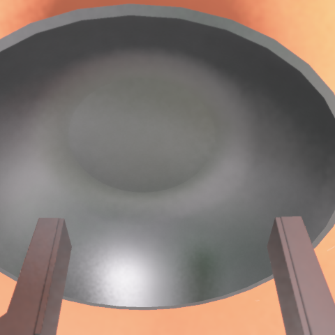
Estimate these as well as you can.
- I want to know how far the bowl @ (139, 152) is from the spot at pixel (325, 307). Give it in inches. A rough figure will do.
- About 4 inches, straight-line.
- distance from camera to the bowl @ (139, 152) in inches? A rough figure will do.
- Somewhere near 8 inches.
- Checking: how far is the spot at pixel (61, 93) from my camera right now in inches? A rough figure will do.
- It's roughly 7 inches from the lens.
